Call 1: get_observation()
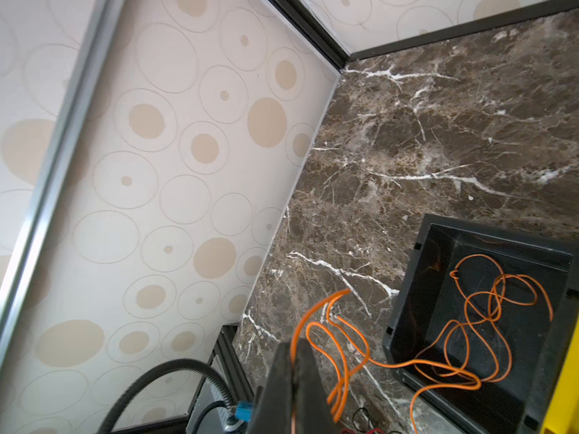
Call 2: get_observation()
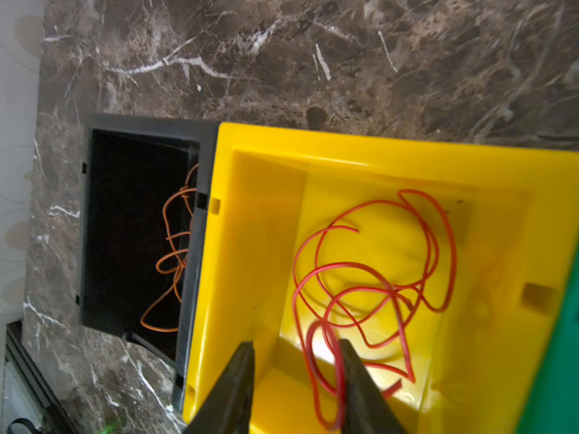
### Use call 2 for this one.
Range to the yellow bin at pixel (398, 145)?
74 millimeters

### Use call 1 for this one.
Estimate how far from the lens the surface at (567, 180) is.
235 millimeters

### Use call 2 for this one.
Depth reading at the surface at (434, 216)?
134 millimeters

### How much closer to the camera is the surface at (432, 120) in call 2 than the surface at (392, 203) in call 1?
243 millimeters

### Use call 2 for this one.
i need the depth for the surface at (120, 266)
194 millimeters

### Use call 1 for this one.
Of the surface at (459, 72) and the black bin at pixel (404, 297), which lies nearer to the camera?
the black bin at pixel (404, 297)

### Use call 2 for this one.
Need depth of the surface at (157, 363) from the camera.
269 millimeters

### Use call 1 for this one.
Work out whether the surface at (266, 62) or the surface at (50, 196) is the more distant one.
the surface at (266, 62)

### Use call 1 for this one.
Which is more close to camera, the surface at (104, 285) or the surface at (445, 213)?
the surface at (445, 213)

